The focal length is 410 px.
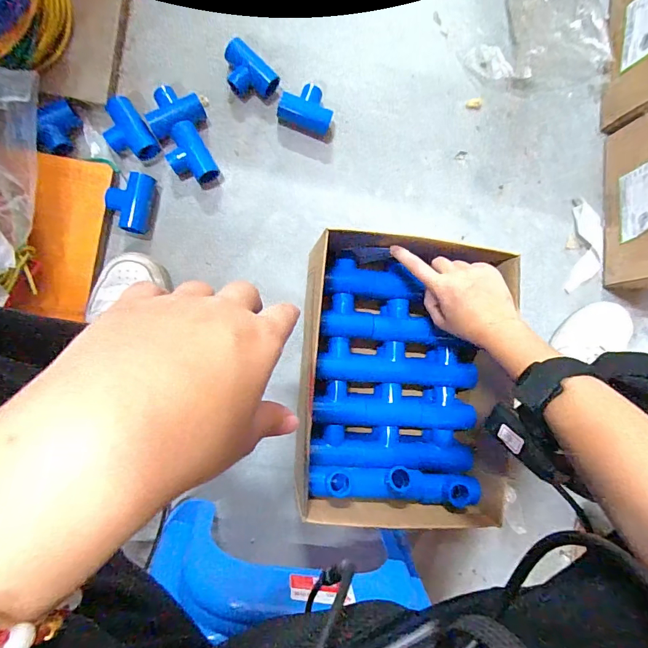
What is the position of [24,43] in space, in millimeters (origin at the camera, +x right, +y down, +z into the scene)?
(-322, -301, 436)

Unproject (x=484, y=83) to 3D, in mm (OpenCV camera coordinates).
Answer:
(219, -328, 554)

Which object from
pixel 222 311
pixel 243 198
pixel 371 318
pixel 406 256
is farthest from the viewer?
pixel 243 198

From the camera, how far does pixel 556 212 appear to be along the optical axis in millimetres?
576

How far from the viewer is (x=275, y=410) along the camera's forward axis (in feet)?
0.62

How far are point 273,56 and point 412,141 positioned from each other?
211mm

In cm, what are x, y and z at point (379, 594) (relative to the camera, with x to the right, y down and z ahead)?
(5.7, 27.8, 41.7)

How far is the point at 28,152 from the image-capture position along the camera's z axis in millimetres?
436

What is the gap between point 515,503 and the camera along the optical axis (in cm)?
56.9

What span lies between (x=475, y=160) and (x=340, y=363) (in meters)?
0.34

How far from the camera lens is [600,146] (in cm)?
57.6

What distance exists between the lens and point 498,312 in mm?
386

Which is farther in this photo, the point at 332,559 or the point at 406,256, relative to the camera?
the point at 332,559

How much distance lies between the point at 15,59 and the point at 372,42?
41.9cm

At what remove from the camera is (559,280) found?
22.78 inches

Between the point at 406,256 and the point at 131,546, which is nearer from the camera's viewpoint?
the point at 406,256

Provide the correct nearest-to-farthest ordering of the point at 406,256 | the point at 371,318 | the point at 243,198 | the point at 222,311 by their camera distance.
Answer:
the point at 222,311, the point at 406,256, the point at 371,318, the point at 243,198

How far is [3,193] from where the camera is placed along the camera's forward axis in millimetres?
433

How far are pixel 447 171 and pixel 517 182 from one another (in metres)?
0.10

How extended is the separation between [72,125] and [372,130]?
37.1cm

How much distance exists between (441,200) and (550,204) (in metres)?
0.16

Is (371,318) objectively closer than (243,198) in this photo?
Yes

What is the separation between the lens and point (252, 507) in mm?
529
